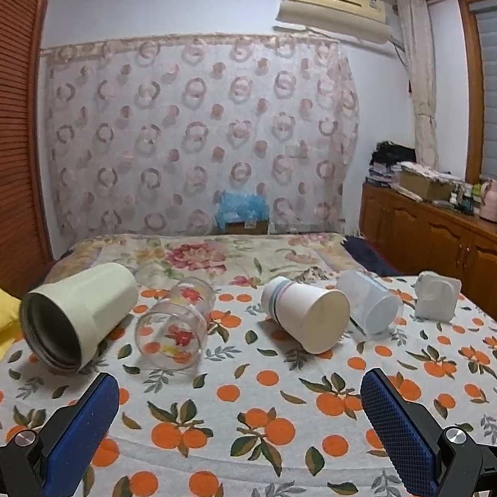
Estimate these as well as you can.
If you measured the white paper cup at (x=315, y=314) with a tape, what would you get along its longest side? Measure in centimeters. Round it.
10
narrower than 2 cm, the white paper cup at (x=315, y=314)? Reply YES or NO.
NO
What's the straight distance from the orange-print cloth at (x=247, y=471) over to the white paper cup at (x=315, y=314)? Measure in centimeters. Round it.
16
